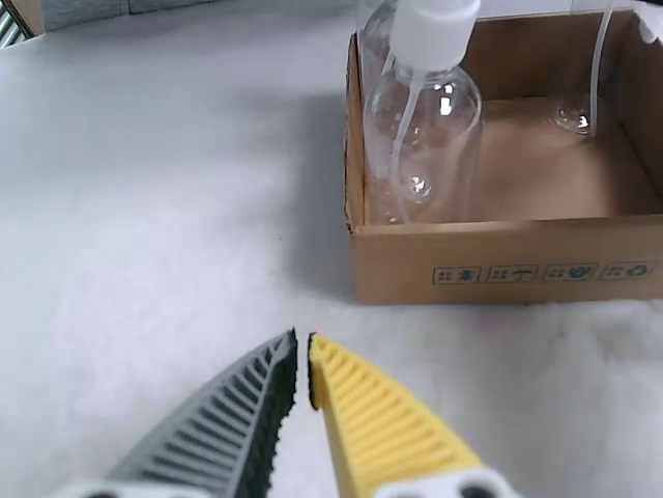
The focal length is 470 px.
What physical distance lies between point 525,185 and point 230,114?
22.0 cm

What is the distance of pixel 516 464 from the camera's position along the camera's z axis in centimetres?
20.2

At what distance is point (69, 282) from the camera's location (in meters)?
0.280

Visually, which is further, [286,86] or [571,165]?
[286,86]

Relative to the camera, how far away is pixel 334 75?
0.380 meters

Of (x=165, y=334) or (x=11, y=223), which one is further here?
(x=11, y=223)

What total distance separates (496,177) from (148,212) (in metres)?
0.226

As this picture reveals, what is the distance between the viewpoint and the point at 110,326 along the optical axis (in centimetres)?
25.9

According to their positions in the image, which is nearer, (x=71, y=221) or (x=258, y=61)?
(x=71, y=221)

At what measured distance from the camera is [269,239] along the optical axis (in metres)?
0.286

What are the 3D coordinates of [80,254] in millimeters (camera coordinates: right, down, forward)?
(-157, 3, 292)

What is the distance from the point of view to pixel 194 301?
0.867 ft

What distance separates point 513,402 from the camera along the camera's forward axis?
8.63 inches

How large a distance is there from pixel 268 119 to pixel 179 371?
7.82 inches

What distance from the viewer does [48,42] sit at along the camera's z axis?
46.1cm

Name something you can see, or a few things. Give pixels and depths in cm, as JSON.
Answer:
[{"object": "white table", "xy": [156, 206], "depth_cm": 31.1}]

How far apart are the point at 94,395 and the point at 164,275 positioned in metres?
0.074

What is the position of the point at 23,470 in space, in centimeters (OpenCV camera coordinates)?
(-14.4, 10.2, 21.6)
